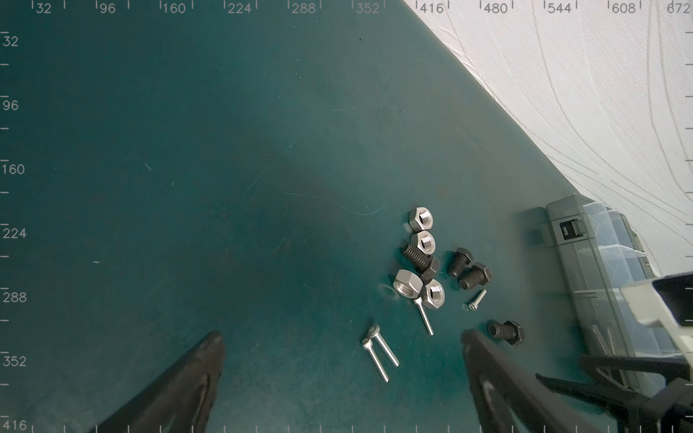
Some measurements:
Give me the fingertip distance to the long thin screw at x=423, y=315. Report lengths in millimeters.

167

